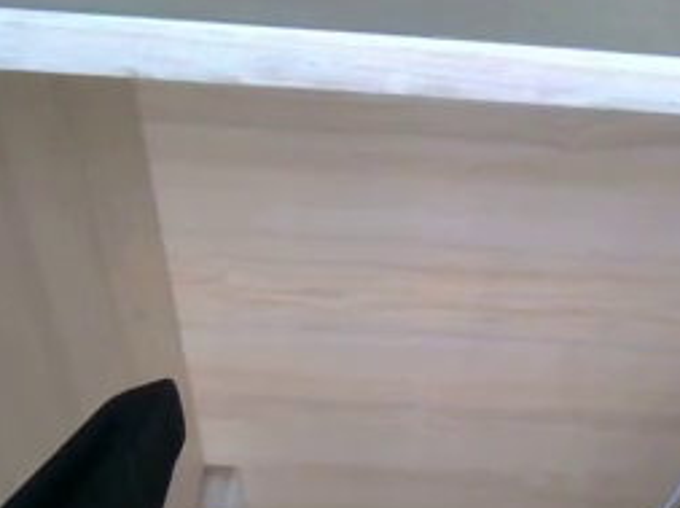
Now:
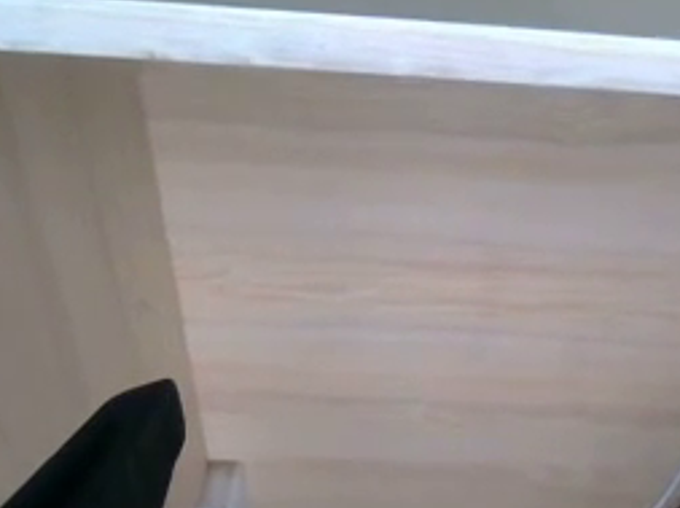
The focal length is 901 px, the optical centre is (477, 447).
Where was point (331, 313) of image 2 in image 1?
[330, 318]
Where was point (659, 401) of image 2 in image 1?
[662, 407]
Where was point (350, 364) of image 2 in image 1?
[349, 369]
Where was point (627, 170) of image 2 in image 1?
[631, 174]
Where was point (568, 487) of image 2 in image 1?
[569, 493]
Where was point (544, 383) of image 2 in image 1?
[545, 388]
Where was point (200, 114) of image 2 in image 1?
[195, 117]
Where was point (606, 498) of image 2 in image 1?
[607, 504]
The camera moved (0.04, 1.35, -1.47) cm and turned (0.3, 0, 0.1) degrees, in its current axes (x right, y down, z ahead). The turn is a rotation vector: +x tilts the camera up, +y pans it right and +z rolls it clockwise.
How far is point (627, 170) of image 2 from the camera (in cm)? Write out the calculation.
Same point in image 1: (631, 174)
Lens distortion: small
Corrected for the turn = (631, 174) rotated by (-0.3, 0, -0.1) degrees = (630, 179)
Parallax in y = 179 - 170 = 9 px, too small to triangulate
Estimated depth ≈ 88.7 cm
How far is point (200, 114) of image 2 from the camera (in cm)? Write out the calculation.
Same point in image 1: (195, 117)
Lens distortion: small
Corrected for the turn = (195, 117) rotated by (-0.3, 0, -0.1) degrees = (195, 123)
Parallax in y = 123 - 114 = 9 px, too small to triangulate
Estimated depth ≈ 82.0 cm
